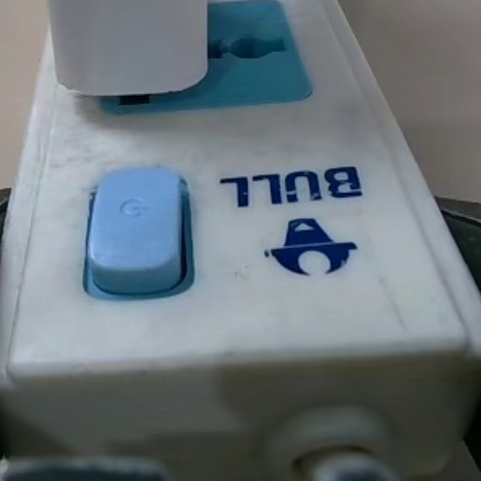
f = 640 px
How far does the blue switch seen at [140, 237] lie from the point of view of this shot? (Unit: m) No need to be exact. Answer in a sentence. The blue switch seen at [140, 237] appears at a camera distance of 0.07m.
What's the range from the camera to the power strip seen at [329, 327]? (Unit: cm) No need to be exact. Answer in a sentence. The power strip seen at [329, 327] has a depth from the camera of 6cm.
